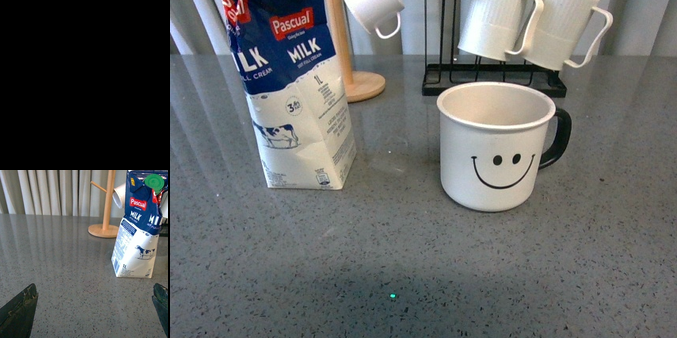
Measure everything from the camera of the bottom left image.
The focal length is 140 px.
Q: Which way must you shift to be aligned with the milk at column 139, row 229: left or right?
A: The milk at column 139, row 229? right.
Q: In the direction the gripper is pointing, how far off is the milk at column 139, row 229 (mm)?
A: Roughly 151 mm.
